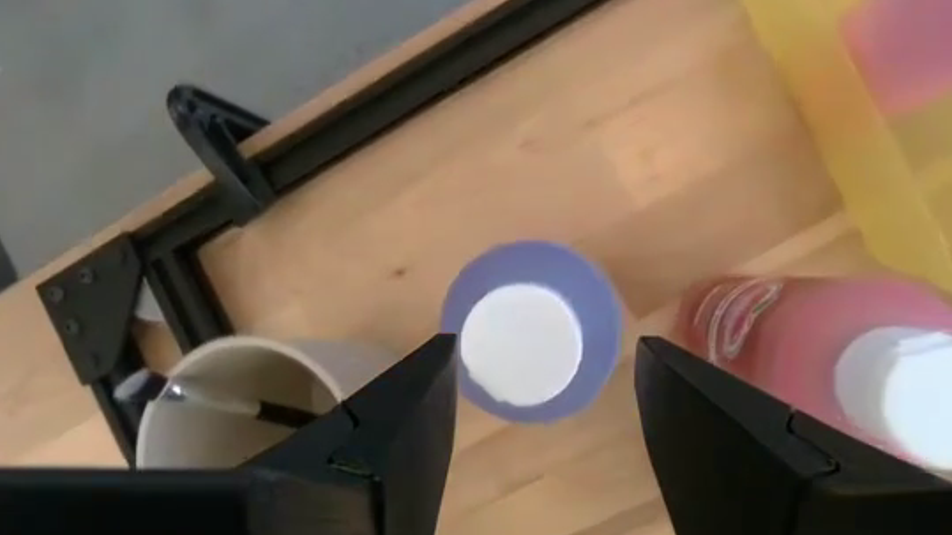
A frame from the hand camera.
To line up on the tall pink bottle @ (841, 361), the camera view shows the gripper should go down.
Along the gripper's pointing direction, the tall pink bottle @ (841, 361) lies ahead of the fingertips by 0.023 metres.
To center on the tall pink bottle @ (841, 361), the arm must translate right.
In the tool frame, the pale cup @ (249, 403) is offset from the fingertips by 0.106 metres to the left, 0.075 metres down and 0.095 metres forward.
